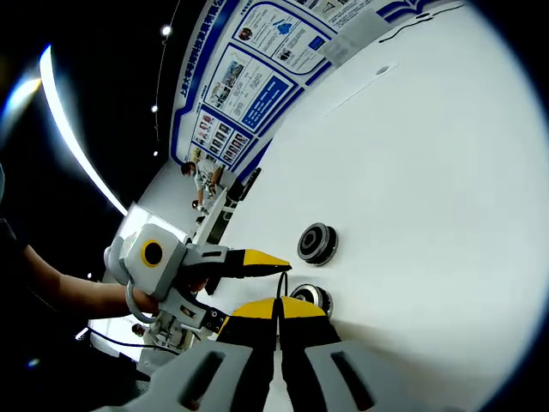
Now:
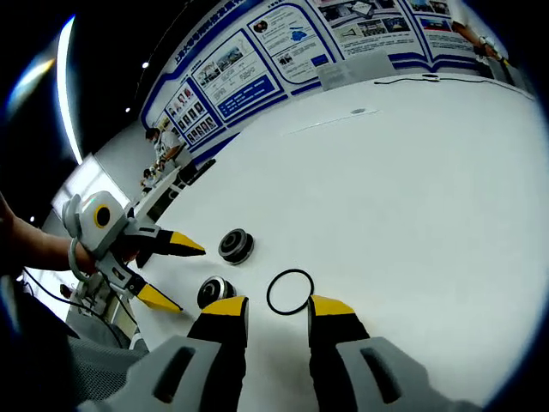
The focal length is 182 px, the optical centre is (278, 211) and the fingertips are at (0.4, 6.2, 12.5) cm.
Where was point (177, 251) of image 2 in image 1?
[255, 272]
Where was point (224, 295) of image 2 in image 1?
[320, 304]
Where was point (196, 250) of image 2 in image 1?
[279, 266]
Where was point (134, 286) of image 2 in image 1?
[211, 323]
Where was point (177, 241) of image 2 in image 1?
[254, 261]
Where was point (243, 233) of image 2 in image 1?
[323, 228]
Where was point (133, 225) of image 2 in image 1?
[194, 251]
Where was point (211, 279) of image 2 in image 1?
[299, 289]
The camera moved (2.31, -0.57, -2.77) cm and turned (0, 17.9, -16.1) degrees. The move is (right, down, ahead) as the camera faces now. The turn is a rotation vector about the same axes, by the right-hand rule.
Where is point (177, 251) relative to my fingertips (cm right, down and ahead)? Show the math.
In image 1: (255, 272)
Lens distortion: too large to triangulate
Estimated depth ≈ 20.4 cm
Right of the camera ≈ -12.9 cm
Down from the camera ≈ 5.1 cm
From the fingertips = (right, down, depth) − fingertips = (-12.9, 5.1, 20.4) − (0.4, 6.2, 12.5) = (-13.3, -1.1, 7.9) cm
Between the fingers? no
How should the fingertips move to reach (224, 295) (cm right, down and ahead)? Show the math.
In image 1: (320, 304)
Lens distortion: too large to triangulate
Estimated depth ≈ 15.6 cm
Right of the camera ≈ -5.1 cm
Down from the camera ≈ 8.0 cm
From the fingertips = (right, down, depth) − fingertips = (-5.1, 8.0, 15.6) − (0.4, 6.2, 12.5) = (-5.5, 1.8, 3.1) cm
Between the fingers? no
